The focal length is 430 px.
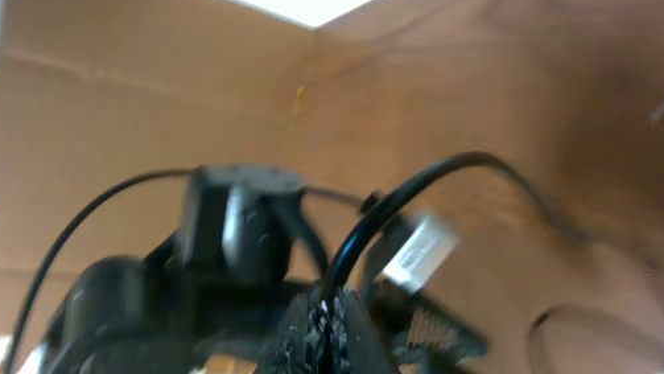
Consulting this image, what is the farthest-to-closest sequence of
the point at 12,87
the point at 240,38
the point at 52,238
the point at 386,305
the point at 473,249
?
the point at 240,38
the point at 52,238
the point at 12,87
the point at 473,249
the point at 386,305

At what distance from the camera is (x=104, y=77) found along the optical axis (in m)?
0.783

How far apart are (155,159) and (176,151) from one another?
4.4 centimetres

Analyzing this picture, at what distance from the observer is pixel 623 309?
0.347 m

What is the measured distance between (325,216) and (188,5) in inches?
19.65

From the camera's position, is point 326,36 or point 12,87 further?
point 326,36

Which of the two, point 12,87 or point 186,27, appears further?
point 186,27

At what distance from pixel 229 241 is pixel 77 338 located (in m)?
0.091

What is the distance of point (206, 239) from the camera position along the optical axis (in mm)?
242

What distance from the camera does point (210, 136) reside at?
2.923 feet

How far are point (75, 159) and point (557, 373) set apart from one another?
2.666 ft

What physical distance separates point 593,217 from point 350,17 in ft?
1.963

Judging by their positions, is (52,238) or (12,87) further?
(52,238)

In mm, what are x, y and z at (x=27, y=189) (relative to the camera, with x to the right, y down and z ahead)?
(-554, 5, 749)

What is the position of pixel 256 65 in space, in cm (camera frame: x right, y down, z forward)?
(-16.3, -26.3, 91.4)

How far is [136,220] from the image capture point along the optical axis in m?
0.849

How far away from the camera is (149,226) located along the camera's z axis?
0.862 m

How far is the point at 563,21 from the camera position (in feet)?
1.411

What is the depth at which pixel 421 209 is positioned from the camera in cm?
56.5

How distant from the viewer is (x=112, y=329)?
0.218m

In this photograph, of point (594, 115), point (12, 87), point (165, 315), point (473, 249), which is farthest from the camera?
point (12, 87)

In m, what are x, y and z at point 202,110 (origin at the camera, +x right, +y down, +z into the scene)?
(-0.269, -0.159, 0.875)

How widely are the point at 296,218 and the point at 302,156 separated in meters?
0.668
